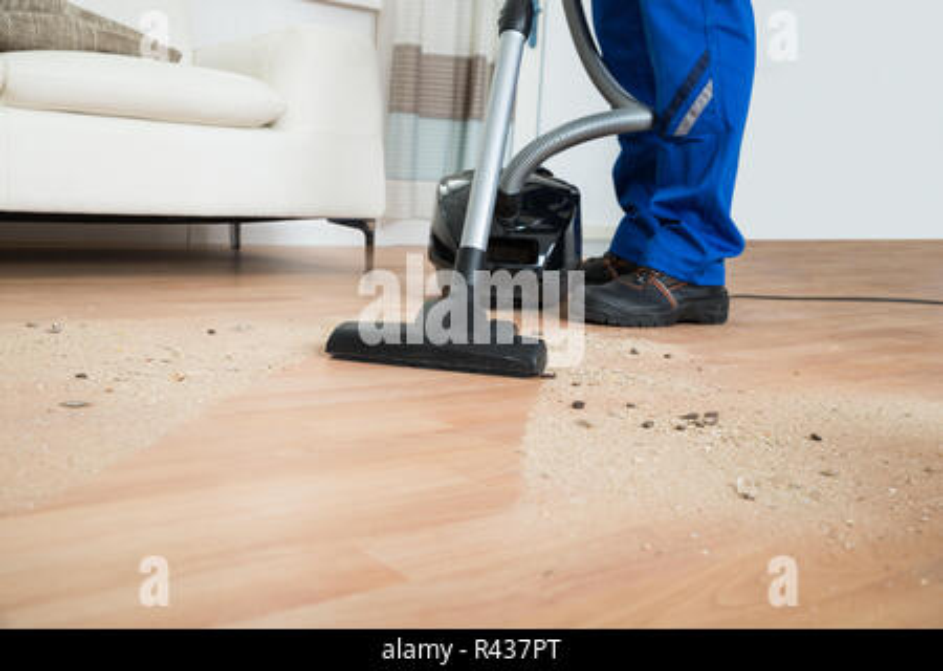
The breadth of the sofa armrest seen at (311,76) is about 0.21 m.
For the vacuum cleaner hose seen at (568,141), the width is 0.03 m.
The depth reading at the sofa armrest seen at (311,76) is 2.75 m.
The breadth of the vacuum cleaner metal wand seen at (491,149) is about 0.03 m.
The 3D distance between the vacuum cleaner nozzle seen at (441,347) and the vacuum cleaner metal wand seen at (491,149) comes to 0.28 m.
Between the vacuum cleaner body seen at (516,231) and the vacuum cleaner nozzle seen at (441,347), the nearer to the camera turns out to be the vacuum cleaner nozzle.
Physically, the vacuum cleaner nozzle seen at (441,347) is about 0.29 m in length.
